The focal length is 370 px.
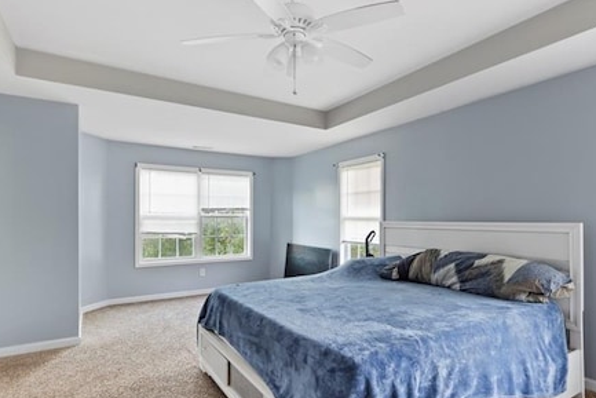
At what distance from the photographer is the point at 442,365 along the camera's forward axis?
1646 mm

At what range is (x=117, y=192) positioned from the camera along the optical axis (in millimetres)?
5521

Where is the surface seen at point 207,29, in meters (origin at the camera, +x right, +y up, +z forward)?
(-0.63, 1.18, 2.75)

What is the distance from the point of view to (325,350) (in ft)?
5.19

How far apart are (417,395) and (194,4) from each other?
253cm

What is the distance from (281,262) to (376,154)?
9.32 feet

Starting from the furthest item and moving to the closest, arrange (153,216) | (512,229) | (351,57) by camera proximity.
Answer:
(153,216)
(512,229)
(351,57)

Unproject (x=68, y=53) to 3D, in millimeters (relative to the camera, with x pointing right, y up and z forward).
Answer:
(-1842, 1163, 3194)

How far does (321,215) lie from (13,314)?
149 inches

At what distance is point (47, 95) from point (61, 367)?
7.92 feet

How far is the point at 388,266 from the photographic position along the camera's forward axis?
137 inches

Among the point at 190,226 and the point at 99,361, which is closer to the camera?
the point at 99,361

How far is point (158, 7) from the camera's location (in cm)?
249

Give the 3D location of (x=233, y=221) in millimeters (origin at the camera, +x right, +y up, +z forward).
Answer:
(-1091, -401, 6443)

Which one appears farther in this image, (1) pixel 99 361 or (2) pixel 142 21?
(1) pixel 99 361

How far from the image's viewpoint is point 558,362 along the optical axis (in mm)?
2185

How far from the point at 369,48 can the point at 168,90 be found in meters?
1.93

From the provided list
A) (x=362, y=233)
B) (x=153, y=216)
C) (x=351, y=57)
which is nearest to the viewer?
(x=351, y=57)

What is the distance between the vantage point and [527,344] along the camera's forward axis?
205 centimetres

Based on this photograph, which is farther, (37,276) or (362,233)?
(362,233)

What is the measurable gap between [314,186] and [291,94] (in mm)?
2067

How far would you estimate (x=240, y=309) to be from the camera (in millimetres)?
2366

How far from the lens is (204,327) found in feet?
9.42
